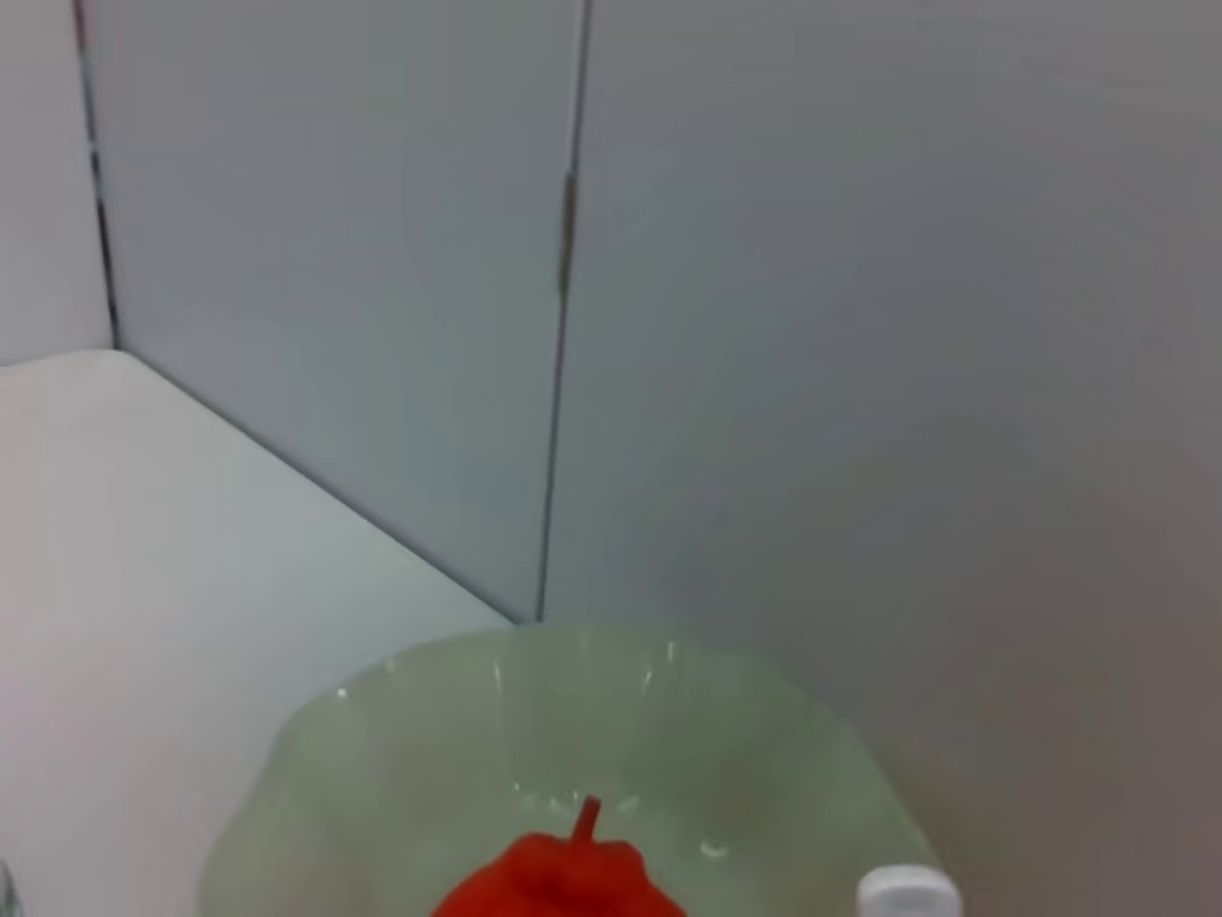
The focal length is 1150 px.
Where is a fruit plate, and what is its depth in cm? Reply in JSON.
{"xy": [468, 744], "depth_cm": 41.8}
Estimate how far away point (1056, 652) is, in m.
0.343
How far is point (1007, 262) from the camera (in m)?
0.319
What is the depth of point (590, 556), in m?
0.483
